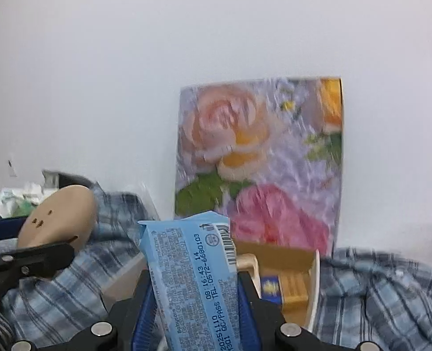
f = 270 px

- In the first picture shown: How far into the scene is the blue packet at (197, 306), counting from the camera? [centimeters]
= 10.1
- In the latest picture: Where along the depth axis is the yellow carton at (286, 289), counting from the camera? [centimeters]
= 31.4
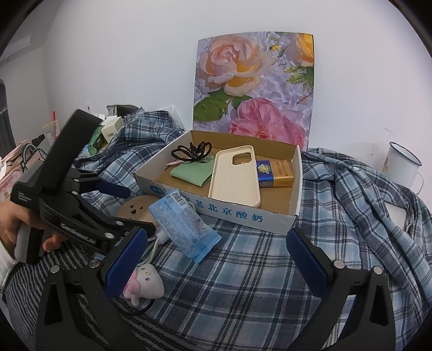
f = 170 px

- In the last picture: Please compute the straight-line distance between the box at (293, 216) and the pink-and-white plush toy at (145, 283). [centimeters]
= 16.1
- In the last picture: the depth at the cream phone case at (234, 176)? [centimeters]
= 26.3
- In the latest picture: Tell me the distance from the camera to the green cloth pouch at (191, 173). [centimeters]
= 28.8
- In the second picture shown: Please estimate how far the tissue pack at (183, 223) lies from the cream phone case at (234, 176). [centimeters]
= 13.1
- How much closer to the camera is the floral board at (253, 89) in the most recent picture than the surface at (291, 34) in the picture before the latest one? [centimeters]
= 9.8
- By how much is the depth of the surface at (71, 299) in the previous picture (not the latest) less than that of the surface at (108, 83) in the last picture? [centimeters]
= 25.4
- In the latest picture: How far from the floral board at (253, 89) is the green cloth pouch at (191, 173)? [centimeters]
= 23.1
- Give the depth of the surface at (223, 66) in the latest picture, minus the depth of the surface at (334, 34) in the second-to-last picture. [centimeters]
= -5.6
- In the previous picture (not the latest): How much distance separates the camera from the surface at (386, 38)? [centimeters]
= 35.5
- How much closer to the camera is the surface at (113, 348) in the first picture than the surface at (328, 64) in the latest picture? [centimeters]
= 18.3
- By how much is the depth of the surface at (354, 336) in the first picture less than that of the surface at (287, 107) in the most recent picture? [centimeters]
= 6.5
